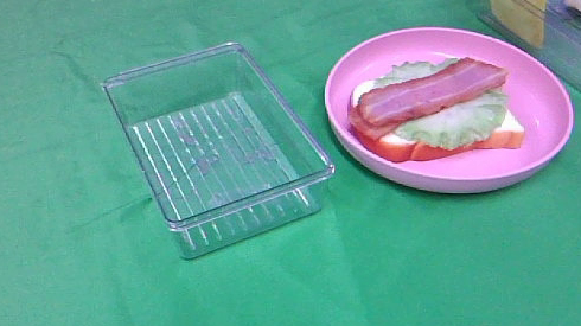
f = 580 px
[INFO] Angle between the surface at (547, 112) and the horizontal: 45 degrees
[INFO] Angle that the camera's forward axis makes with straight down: 46 degrees
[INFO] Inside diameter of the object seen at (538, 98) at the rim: 20.0 cm
